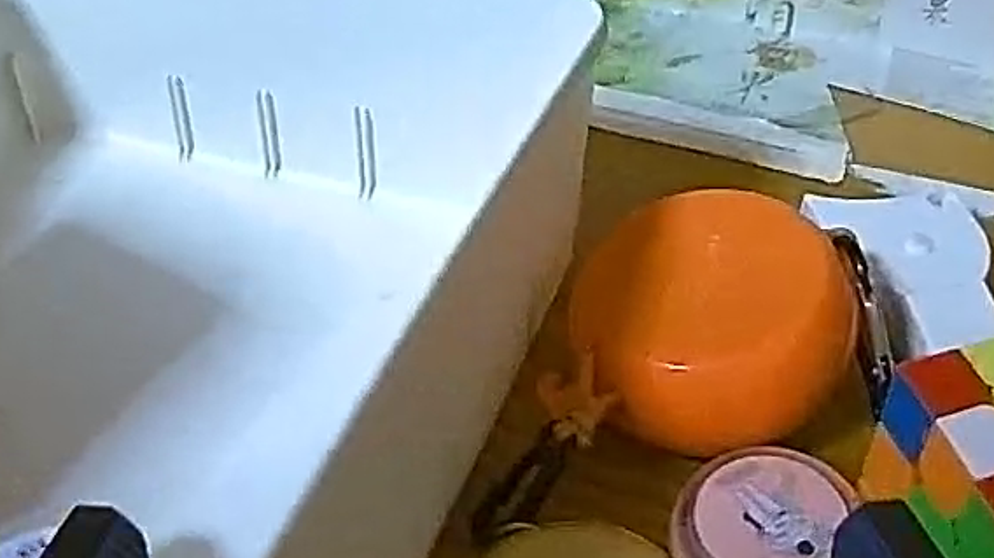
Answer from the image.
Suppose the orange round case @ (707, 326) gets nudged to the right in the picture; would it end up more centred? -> No.
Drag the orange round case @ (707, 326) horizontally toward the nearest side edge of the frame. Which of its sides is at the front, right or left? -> Right.
